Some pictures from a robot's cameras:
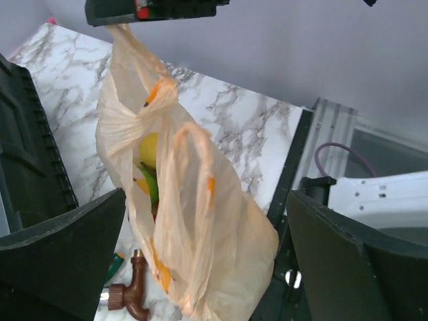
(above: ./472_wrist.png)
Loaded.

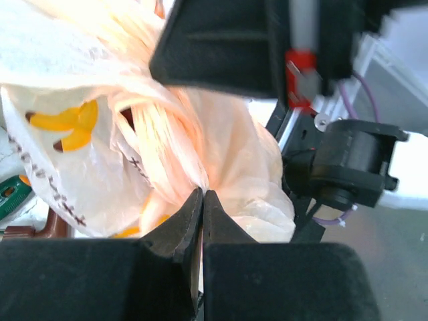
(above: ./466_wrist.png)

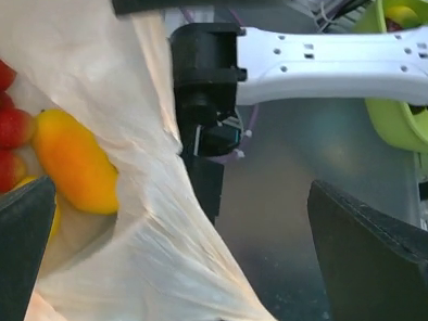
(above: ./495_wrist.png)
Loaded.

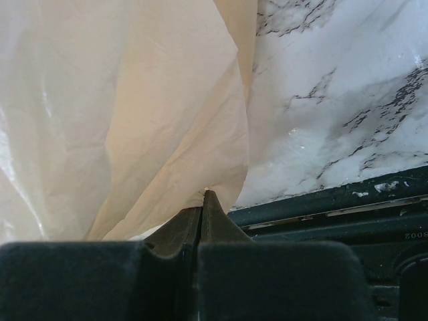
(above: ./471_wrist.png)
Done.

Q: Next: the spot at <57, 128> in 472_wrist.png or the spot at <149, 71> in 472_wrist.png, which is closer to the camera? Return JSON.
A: {"estimate": "spot at <149, 71> in 472_wrist.png"}
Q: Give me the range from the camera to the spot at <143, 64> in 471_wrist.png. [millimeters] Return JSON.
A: {"estimate_mm": 123}
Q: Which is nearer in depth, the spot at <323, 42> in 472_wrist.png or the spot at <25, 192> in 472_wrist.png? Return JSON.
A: {"estimate": "spot at <25, 192> in 472_wrist.png"}
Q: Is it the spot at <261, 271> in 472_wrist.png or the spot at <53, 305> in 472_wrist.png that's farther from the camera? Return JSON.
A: {"estimate": "spot at <261, 271> in 472_wrist.png"}
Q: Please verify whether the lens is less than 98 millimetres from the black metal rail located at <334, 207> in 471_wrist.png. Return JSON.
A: {"estimate": false}
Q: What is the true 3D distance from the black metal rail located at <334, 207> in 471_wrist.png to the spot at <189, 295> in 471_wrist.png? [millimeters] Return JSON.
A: {"estimate_mm": 163}
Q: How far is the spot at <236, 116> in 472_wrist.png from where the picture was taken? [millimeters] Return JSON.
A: {"estimate_mm": 603}
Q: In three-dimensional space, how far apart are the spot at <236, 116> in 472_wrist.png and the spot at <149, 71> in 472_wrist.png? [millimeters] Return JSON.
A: {"estimate_mm": 377}
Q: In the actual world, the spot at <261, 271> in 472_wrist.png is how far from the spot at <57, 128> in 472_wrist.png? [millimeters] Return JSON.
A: {"estimate_mm": 503}
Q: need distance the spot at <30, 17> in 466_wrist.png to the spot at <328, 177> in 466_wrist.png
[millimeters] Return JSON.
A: {"estimate_mm": 245}
